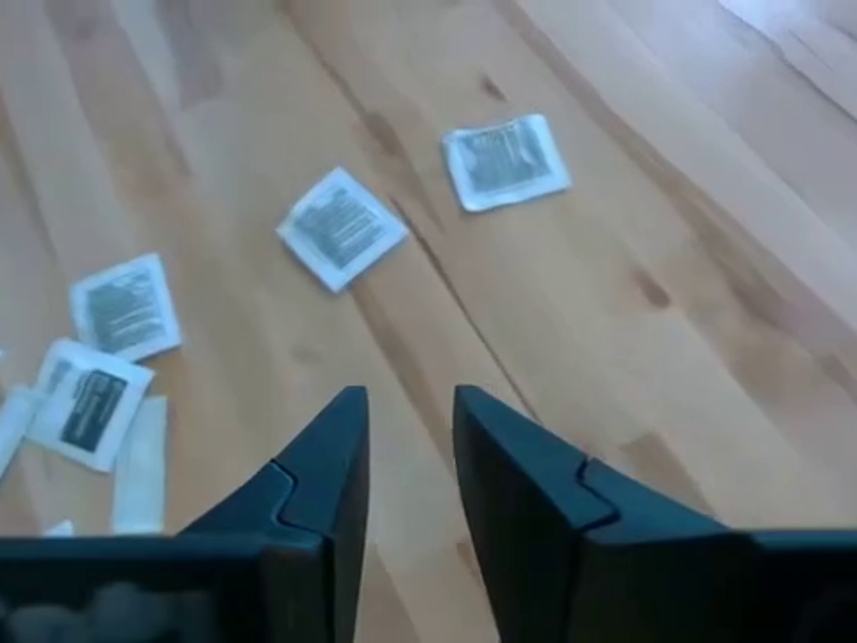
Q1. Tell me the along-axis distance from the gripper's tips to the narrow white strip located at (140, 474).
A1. 5.1 in

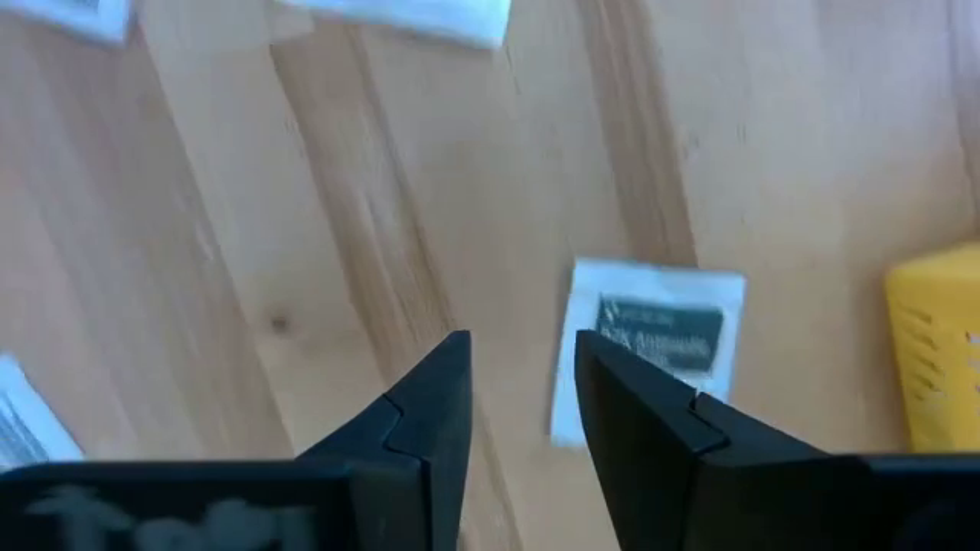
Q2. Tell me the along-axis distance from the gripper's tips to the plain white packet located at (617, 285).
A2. 1.5 in

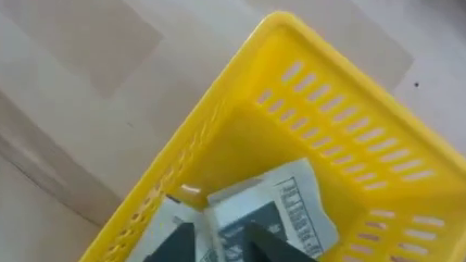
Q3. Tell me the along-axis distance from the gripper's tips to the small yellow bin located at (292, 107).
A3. 2.6 in

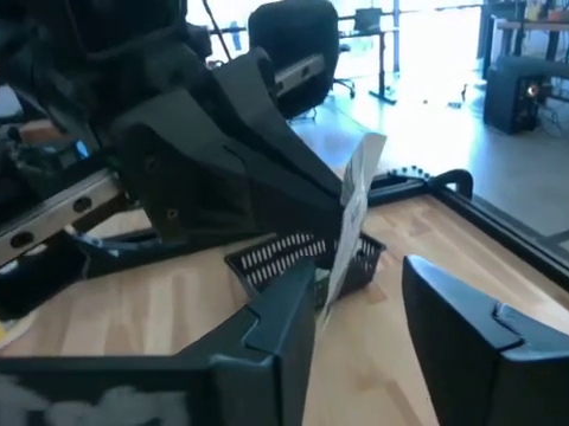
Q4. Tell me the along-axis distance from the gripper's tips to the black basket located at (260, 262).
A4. 12.7 in

